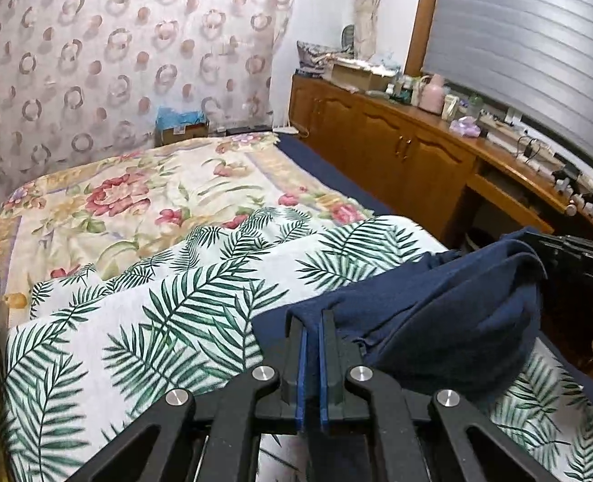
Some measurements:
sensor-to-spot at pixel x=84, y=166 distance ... 95.6 cm.
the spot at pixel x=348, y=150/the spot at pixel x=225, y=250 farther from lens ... The spot at pixel x=348, y=150.
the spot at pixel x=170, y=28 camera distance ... 121.9 cm.
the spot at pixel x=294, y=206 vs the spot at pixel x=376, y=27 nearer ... The spot at pixel x=294, y=206.
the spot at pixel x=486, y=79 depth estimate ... 114.1 cm.
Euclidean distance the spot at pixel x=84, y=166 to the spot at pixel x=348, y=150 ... 145.9 cm.
